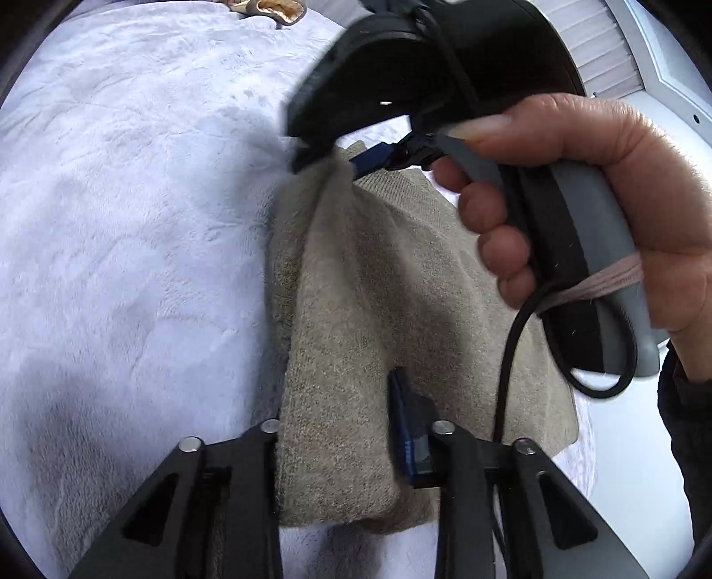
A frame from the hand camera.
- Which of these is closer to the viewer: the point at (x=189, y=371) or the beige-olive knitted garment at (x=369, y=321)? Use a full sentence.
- Depth-wise, of the point at (x=189, y=371) and the beige-olive knitted garment at (x=369, y=321), the nearer is the point at (x=189, y=371).
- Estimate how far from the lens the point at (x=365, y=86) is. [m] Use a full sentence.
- Relative to the camera, the point at (x=365, y=86) sits at a depth of 0.09 meters.
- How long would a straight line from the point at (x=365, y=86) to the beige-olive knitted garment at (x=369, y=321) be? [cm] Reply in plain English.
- Straight-line distance, the point at (x=365, y=86) to the beige-olive knitted garment at (x=369, y=321): 10 centimeters.
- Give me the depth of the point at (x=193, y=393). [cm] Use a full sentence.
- Measured from the camera, the point at (x=193, y=393) is 8 centimeters away.
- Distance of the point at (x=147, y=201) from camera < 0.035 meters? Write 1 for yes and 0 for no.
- 0
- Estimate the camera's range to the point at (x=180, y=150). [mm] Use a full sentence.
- Along the camera's viewing axis, the point at (x=180, y=150) is 107 millimeters out.
